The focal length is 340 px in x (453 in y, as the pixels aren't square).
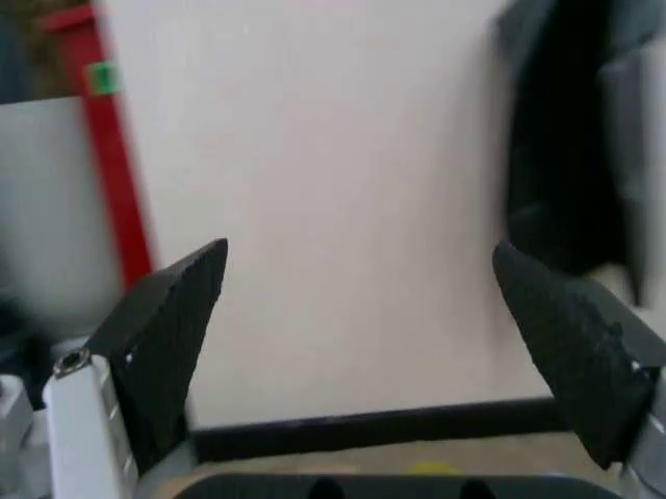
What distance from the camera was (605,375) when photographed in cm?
7.7

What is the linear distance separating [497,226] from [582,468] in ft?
0.967

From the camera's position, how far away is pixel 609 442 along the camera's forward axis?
7.7 cm

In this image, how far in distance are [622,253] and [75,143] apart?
926mm

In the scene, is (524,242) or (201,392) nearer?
(524,242)

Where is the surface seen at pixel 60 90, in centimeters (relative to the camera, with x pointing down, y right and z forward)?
(-26.8, -60.8, 74.8)

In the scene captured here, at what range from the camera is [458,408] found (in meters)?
0.543

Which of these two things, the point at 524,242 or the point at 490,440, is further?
the point at 490,440

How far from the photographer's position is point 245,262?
19.34 inches

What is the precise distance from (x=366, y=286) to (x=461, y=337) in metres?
0.157

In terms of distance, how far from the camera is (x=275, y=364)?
530 millimetres

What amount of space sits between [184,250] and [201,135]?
0.127m

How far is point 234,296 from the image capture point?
1.653ft

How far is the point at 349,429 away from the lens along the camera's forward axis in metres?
0.559

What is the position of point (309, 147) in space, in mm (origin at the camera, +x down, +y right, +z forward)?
(-104, -30, 452)

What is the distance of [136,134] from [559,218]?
54.2 cm

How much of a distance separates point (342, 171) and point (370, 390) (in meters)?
0.265

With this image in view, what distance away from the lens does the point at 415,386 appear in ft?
1.756

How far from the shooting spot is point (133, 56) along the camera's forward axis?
0.429 meters

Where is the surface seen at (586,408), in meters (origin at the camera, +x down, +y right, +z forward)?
(0.029, 0.063, 0.083)
